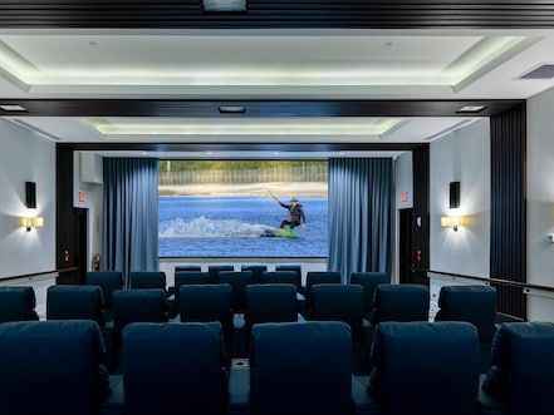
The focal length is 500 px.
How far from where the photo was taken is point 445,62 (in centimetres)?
542

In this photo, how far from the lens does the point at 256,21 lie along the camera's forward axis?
138 inches

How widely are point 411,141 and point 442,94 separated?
315 cm

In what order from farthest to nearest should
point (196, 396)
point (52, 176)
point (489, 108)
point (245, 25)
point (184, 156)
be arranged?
point (184, 156) → point (52, 176) → point (489, 108) → point (245, 25) → point (196, 396)

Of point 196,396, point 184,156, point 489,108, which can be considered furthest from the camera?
point 184,156

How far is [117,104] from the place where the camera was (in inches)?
228

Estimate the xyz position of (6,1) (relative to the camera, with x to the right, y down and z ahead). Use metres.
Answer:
(-1.74, -1.33, 3.07)

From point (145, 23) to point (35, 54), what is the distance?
209 cm

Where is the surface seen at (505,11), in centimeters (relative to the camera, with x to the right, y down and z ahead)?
(153, -132, 345)

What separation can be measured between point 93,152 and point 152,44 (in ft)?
17.3

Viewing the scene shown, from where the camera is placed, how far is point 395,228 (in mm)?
10807

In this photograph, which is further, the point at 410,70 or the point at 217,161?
the point at 217,161

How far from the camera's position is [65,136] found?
7.82 meters

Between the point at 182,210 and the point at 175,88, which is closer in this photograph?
the point at 175,88

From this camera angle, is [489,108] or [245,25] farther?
[489,108]

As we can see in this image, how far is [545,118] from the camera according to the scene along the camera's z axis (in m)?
5.58

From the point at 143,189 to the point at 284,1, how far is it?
25.7 feet

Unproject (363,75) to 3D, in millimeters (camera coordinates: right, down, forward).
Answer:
(1000, -1538, 5859)

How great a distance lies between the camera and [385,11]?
3420 millimetres

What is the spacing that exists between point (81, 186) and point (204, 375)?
8006 millimetres

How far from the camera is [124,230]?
34.0 feet

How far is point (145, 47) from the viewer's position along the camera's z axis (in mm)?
4790

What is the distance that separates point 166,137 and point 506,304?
5.60m
